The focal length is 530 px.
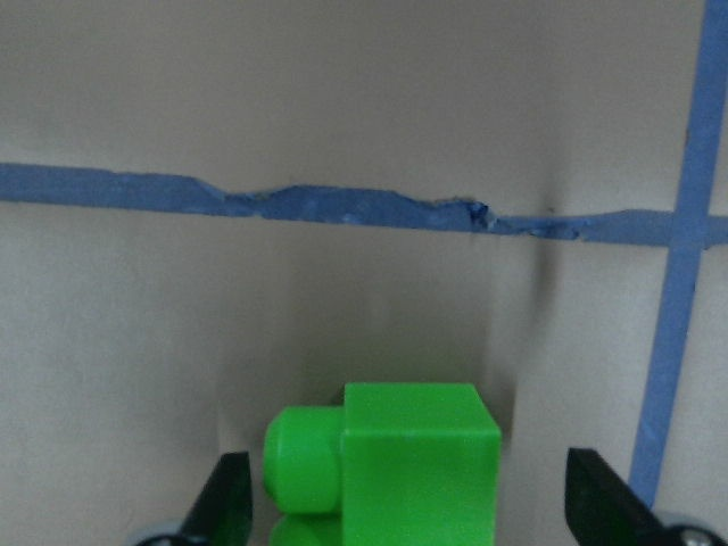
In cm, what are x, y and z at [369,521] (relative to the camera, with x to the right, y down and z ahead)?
(0.0, 6.0, 12.5)

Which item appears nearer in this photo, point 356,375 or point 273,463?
point 273,463

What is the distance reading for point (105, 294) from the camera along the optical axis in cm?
14.7

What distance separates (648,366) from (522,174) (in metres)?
0.071

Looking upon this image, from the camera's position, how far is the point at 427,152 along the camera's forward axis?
0.144 m

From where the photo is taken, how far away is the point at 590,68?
0.142m

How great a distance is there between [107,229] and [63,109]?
33 millimetres

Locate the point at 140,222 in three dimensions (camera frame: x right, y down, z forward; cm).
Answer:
(-6.3, -1.3, 14.4)

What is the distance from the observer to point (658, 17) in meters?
0.140

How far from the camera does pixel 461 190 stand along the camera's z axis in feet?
0.479

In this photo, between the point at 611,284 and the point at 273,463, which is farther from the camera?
the point at 611,284

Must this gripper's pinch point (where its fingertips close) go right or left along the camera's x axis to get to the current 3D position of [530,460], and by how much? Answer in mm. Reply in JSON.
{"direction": "right", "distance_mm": 38}

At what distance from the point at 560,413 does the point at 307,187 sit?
3.98 inches

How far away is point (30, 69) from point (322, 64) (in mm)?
76

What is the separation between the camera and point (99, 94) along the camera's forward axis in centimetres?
13.8

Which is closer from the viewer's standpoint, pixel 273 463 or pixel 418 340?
pixel 273 463

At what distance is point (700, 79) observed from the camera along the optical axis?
0.143 metres

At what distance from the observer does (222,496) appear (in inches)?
4.76

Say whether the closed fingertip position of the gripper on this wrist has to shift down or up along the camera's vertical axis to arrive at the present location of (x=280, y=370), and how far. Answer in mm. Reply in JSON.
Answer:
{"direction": "up", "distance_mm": 31}

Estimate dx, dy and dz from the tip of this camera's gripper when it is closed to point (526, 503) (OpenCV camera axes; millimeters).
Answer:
(38, 13, 5)

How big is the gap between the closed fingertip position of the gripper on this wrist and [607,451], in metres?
0.063

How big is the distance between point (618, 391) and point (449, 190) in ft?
0.264

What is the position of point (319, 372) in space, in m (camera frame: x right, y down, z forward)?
(-0.015, 0.030, 0.154)

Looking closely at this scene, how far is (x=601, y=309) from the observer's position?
6.07 inches

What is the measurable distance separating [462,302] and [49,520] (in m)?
0.141
